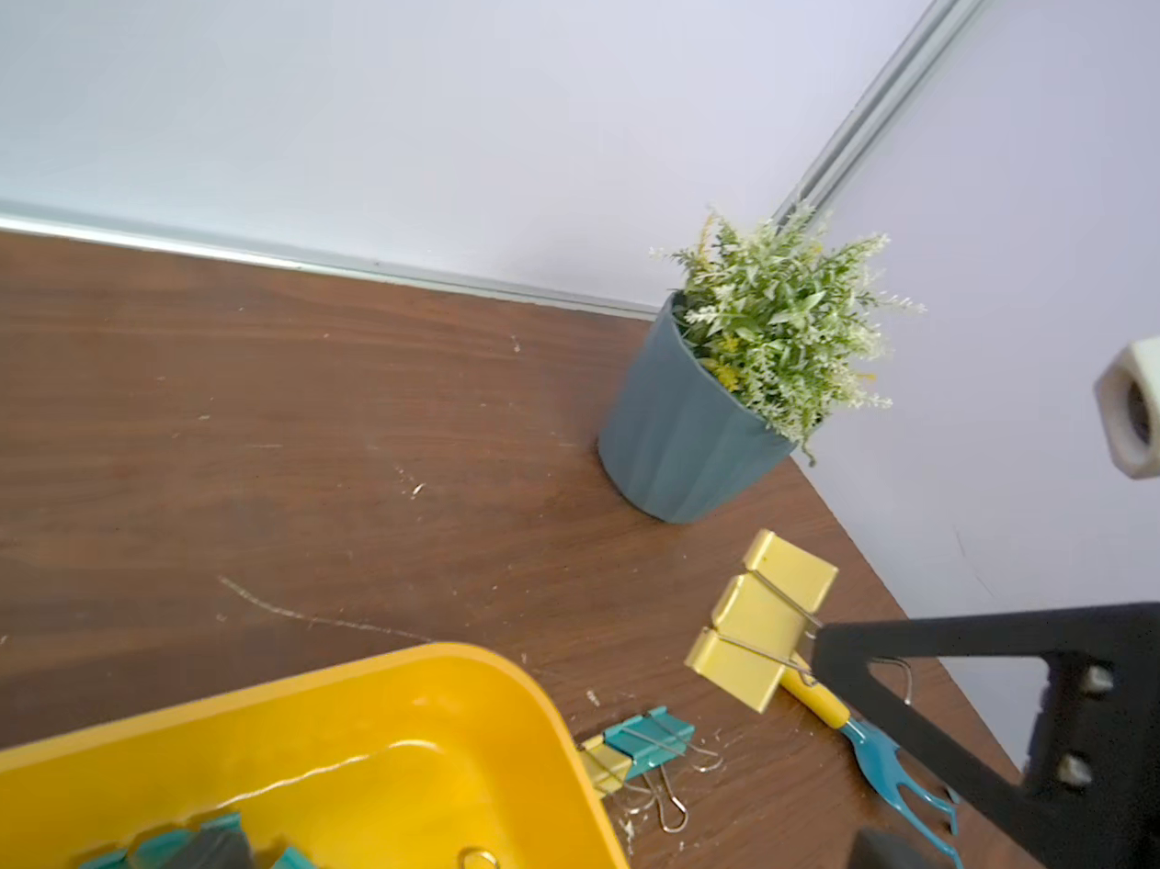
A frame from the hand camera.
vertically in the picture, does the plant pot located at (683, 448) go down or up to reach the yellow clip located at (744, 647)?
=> Down.
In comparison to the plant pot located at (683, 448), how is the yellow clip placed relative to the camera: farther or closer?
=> Closer.
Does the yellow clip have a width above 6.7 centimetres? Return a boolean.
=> False
